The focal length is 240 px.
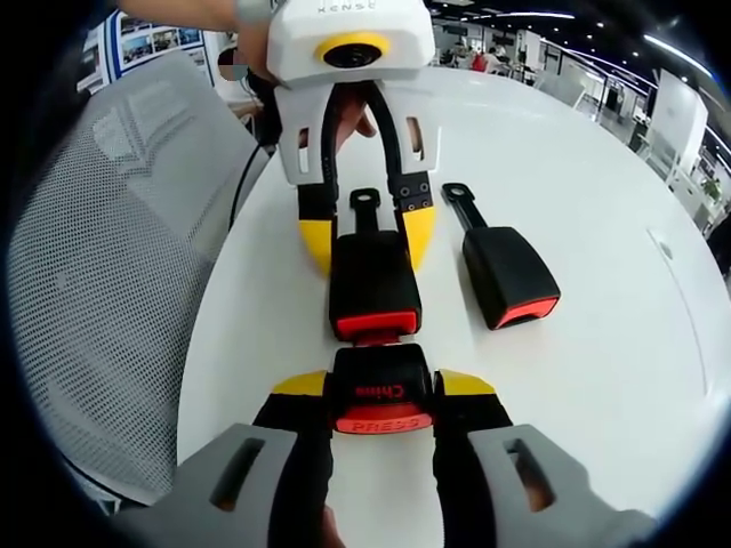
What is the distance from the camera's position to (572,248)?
0.187m

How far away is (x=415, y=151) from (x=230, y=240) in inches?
7.51

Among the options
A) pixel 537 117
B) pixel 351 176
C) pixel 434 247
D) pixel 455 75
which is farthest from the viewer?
pixel 455 75

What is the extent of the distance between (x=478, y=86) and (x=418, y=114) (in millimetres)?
886

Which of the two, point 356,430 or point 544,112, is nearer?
point 356,430

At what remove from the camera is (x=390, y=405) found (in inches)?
3.89

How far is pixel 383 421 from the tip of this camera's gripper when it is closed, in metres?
0.031

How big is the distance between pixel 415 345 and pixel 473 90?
87.1 cm

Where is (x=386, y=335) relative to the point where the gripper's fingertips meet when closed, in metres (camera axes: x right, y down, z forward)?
(0.003, -0.026, 0.008)

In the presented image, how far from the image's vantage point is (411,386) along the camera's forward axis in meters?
0.105

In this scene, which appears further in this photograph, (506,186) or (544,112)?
(544,112)

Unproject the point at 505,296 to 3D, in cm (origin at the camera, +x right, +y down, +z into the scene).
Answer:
(7.9, 1.5, 12.9)

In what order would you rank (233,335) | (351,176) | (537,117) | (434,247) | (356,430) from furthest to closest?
(537,117)
(351,176)
(434,247)
(233,335)
(356,430)

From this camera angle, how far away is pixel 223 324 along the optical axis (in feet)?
0.509

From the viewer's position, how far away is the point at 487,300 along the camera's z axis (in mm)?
144

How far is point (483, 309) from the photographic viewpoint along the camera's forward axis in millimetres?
148

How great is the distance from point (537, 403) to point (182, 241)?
0.334 m

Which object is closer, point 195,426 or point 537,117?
point 195,426

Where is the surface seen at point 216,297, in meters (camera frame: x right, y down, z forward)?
(-0.131, 0.022, 0.171)

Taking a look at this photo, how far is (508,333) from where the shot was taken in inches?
5.59

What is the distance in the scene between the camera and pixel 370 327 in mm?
130

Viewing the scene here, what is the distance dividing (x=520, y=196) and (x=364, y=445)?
284 millimetres

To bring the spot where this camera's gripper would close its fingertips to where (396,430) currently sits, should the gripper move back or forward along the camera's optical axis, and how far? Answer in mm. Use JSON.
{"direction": "back", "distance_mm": 27}

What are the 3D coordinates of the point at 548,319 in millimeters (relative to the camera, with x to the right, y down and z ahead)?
(132, 36, 145)

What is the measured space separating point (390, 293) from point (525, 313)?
0.090 m

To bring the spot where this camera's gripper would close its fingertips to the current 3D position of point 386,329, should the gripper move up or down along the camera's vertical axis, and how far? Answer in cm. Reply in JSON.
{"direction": "up", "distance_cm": 2.9}

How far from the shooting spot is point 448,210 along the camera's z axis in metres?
0.220
